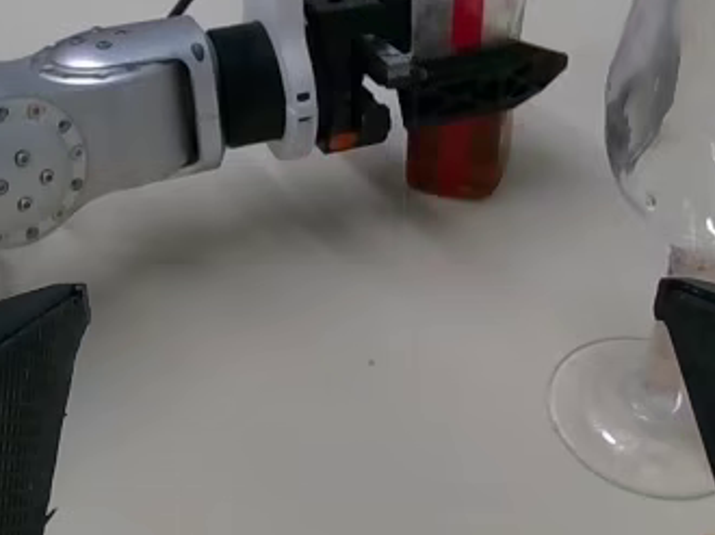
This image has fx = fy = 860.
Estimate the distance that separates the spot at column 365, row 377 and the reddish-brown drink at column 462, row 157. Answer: 11.6 centimeters.
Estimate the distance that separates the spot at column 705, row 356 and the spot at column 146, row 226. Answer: 31.5 centimeters.
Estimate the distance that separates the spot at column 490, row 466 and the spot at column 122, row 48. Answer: 19.1 centimeters.
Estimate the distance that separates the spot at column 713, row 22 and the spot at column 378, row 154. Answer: 24.4 centimeters.
